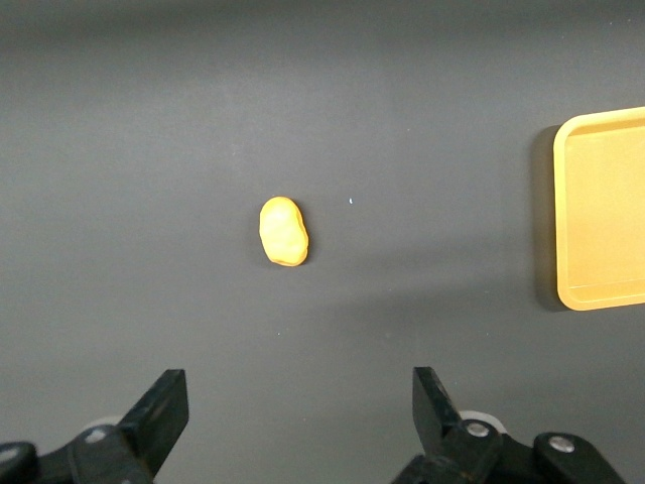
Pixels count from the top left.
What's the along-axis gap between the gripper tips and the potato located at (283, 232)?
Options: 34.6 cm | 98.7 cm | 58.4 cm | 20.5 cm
34.6 cm
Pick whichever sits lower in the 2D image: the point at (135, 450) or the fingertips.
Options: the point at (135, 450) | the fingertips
the point at (135, 450)
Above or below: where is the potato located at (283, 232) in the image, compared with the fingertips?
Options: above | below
above
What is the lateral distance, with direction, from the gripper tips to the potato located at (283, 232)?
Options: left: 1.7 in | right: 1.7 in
left: 1.7 in
